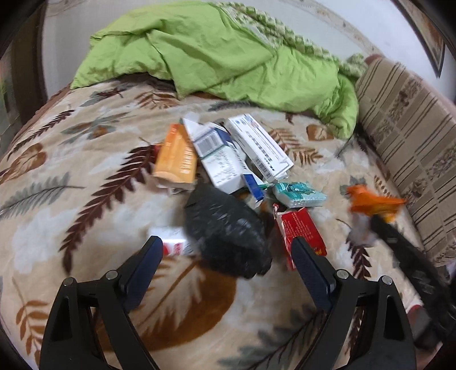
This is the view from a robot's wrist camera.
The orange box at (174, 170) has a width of 49 millimeters.
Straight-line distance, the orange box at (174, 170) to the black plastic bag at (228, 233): 97 millimeters.
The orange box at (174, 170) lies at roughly 195 millimeters from the camera.
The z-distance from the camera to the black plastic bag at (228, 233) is 152 millimeters.
